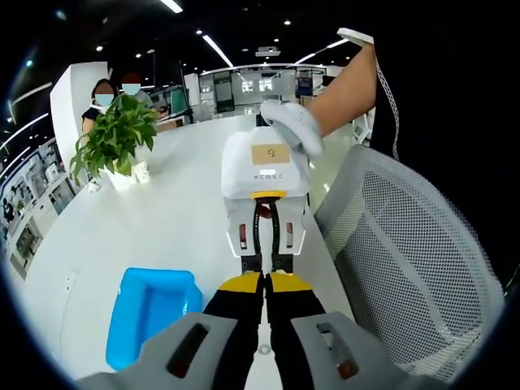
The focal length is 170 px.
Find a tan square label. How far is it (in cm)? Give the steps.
Position in the image: (275, 153)
Edges: (252, 155), (288, 152)
Apparent size = sqrt((288 - 252)^2 + (155 - 152)^2) = 36 px
Real size: about 2.4 cm
Depth = focal length * real size / apparent size = 170 * 2.4 / 36 = 11.3 cm
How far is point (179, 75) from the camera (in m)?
1.276
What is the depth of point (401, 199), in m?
0.178
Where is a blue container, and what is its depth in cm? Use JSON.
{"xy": [154, 296], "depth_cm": 19.1}
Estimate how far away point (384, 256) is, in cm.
18.7
